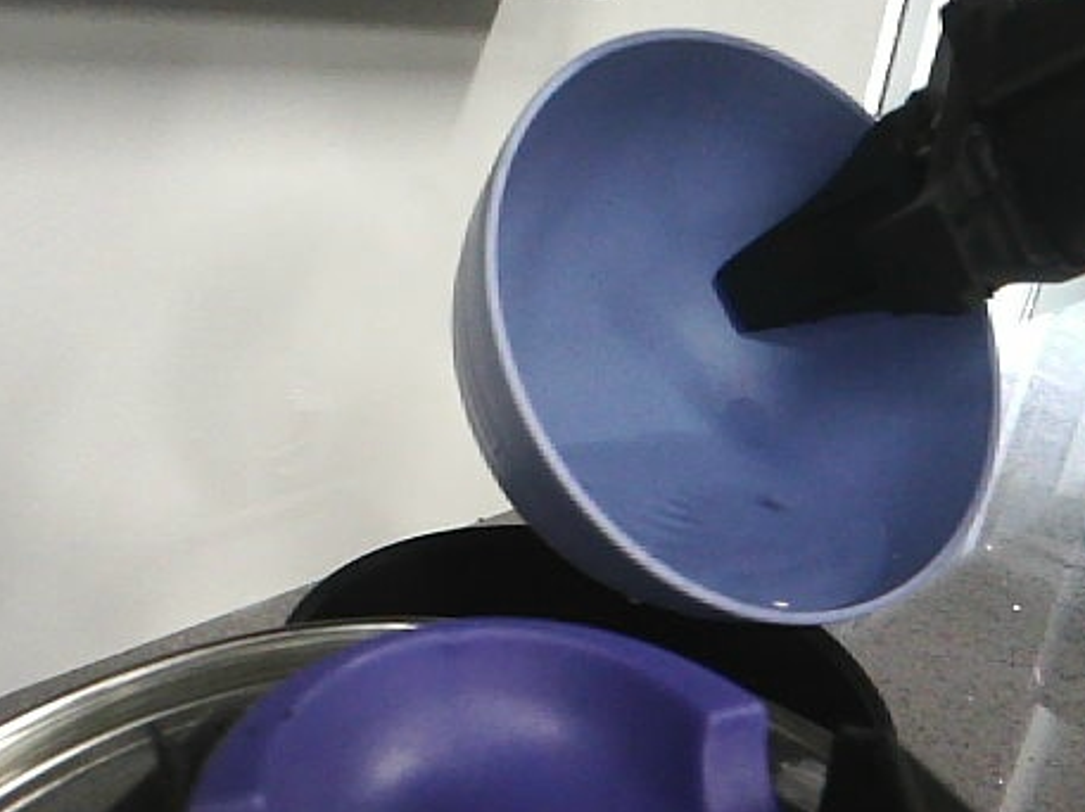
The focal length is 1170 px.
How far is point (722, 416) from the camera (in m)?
0.326
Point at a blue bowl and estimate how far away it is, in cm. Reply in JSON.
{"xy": [784, 476], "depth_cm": 31.8}
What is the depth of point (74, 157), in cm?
41.7
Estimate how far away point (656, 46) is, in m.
0.283
